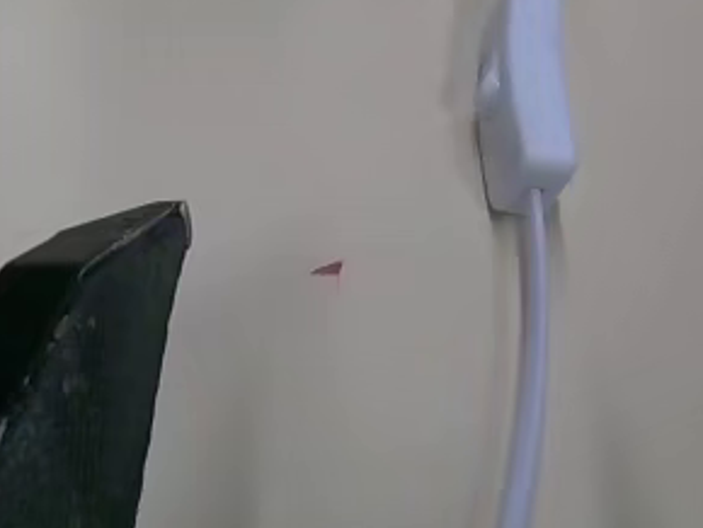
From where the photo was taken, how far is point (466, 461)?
0.654 ft

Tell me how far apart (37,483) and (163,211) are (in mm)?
36

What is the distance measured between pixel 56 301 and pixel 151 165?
0.460 feet

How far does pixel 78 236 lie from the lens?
9.0cm

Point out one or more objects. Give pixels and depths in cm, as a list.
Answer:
- switch [524,88]: 21.9 cm

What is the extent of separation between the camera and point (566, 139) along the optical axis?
0.704ft

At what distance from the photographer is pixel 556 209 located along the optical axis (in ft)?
0.745

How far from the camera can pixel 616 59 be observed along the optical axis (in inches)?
9.76

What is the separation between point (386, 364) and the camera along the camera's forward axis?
0.203 metres

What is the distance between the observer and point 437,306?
211 mm

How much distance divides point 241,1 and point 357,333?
0.288 feet

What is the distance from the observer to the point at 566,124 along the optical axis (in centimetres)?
21.6

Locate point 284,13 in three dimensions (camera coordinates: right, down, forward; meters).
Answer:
(-0.016, -0.062, 0.233)

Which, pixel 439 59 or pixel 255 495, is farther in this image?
pixel 439 59

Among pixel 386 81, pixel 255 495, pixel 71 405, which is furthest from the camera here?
pixel 386 81

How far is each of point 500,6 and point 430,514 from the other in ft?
0.404

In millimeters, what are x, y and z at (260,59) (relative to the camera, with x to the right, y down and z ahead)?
(-22, -49, 226)

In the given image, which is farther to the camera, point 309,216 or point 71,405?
point 309,216
